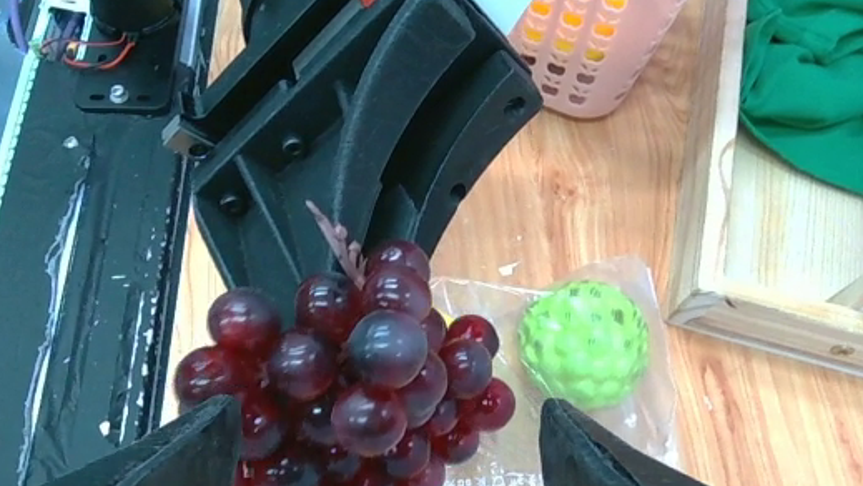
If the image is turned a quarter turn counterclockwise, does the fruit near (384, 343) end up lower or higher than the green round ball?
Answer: lower
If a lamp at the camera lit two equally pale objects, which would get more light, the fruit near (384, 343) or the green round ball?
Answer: the fruit
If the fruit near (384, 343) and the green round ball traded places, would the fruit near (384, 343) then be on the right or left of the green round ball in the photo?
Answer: right
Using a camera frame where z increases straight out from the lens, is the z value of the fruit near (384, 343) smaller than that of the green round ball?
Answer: yes
